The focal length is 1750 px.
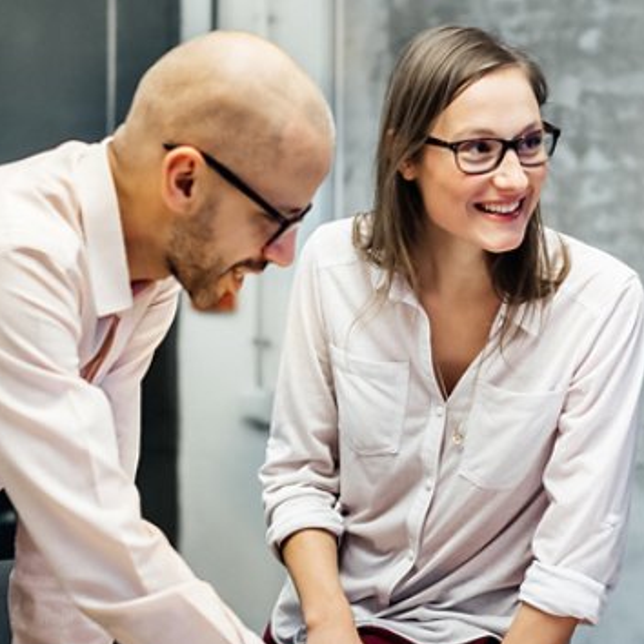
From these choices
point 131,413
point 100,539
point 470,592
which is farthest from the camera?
point 470,592

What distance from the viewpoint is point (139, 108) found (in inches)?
73.5

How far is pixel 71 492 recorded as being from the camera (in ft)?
5.45

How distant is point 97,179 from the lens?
184cm

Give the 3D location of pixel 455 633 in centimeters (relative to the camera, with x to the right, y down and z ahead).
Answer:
(19, 44, 245)

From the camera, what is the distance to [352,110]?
542 cm

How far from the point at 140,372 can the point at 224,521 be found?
327 centimetres

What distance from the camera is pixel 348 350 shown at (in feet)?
8.50

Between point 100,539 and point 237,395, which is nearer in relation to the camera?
point 100,539

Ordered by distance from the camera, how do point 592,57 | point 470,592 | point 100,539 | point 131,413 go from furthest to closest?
point 592,57
point 470,592
point 131,413
point 100,539

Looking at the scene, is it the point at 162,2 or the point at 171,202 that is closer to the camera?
the point at 171,202

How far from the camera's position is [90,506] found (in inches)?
65.2

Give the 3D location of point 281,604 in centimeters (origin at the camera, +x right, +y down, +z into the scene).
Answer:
(-6, 42, 258)

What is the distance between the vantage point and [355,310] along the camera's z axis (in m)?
2.61

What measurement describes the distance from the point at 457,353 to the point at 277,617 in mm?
474

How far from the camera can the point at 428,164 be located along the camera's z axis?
8.23ft

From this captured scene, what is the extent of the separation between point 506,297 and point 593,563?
0.41 m

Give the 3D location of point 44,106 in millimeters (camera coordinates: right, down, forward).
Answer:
(-743, -578, 4695)

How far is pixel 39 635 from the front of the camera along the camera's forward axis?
83.0 inches

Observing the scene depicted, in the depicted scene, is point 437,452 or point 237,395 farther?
point 237,395

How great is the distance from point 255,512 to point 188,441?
0.33m

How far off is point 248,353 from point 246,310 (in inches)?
5.3

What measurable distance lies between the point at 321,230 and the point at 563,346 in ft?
1.51
